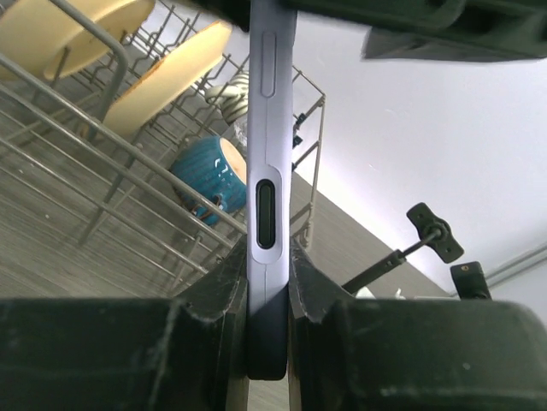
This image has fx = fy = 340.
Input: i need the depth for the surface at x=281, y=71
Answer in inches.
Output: 3.6
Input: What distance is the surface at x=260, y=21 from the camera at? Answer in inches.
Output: 3.6
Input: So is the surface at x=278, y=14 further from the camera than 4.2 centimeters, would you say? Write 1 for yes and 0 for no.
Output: 1
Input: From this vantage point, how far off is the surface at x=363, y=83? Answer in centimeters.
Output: 63.1
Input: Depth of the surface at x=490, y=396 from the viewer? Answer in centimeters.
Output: 2.9
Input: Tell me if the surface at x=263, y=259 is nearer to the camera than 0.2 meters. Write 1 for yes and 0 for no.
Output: 1
